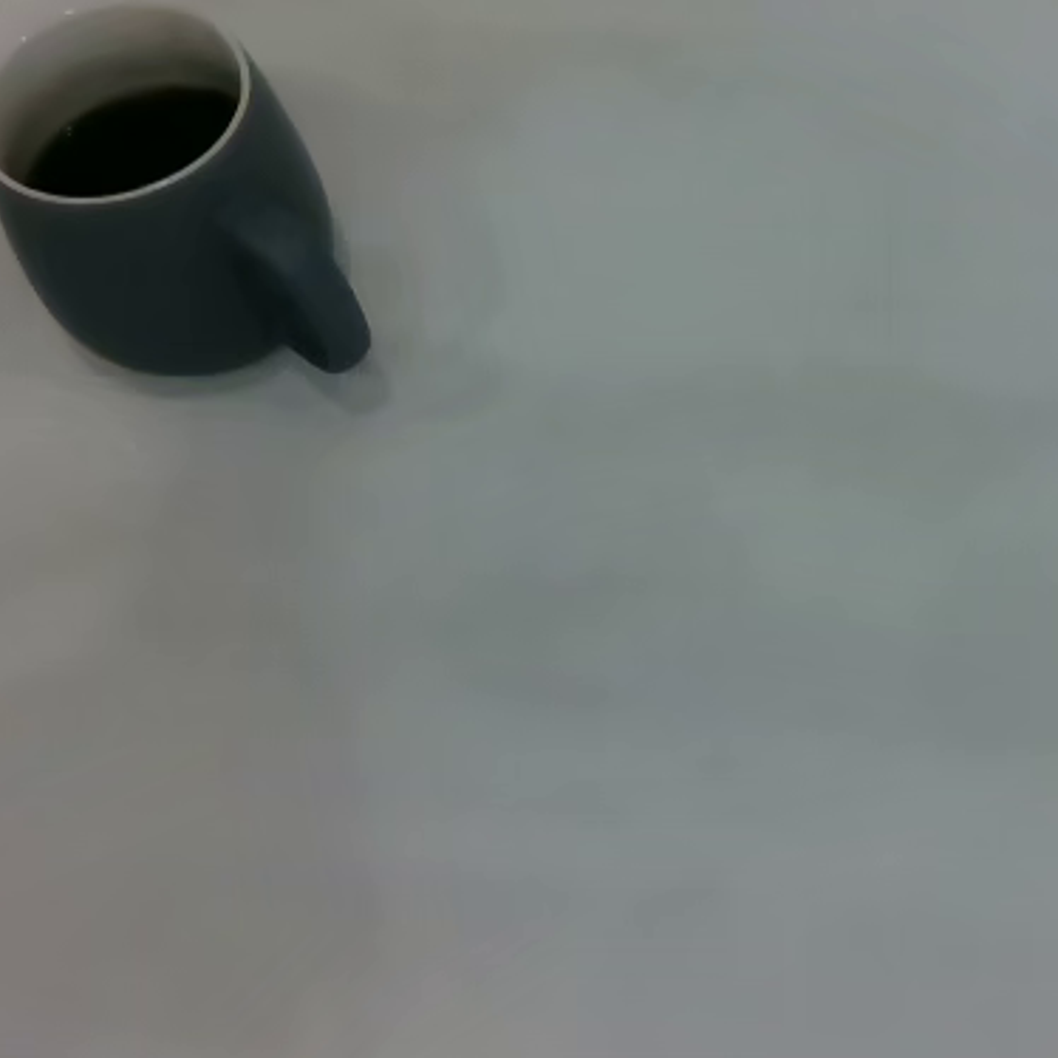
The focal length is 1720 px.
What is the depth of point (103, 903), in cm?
49.2
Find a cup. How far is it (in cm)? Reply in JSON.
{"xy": [165, 258], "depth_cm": 52.9}
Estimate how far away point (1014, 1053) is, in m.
0.474
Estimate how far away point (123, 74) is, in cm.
56.6
